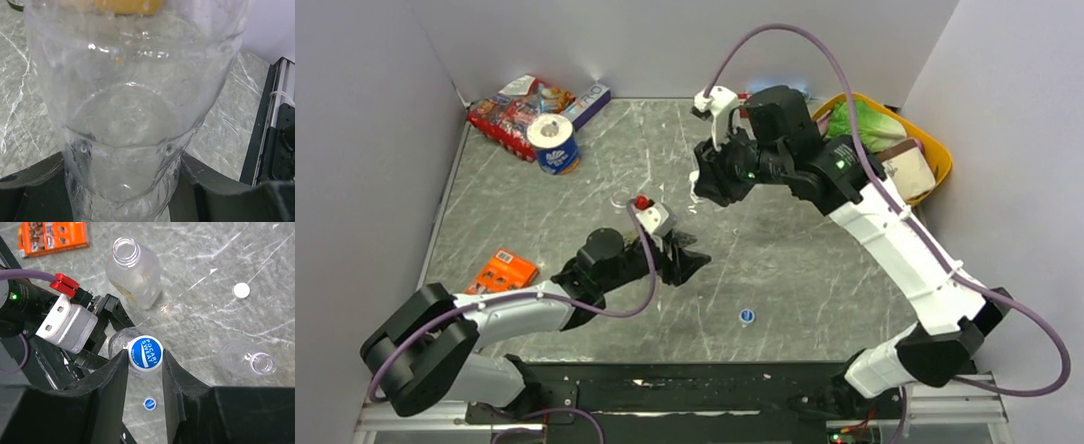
The camera sees the spot at pixel (x=264, y=173) at a depth of 366 mm.
Between the spot at pixel (x=284, y=107) and the spot at pixel (x=15, y=176), the one that comes first in depth is the spot at pixel (x=15, y=176).
Measured from the camera, the closer of the spot at pixel (x=39, y=177) and the spot at pixel (x=176, y=162) is the spot at pixel (x=39, y=177).
Of the spot at pixel (x=29, y=162) and the spot at pixel (x=284, y=22), nearest the camera position is the spot at pixel (x=29, y=162).
Measured in 3D, the distance from the spot at pixel (x=264, y=173) to the spot at pixel (x=176, y=162) is 328 mm.
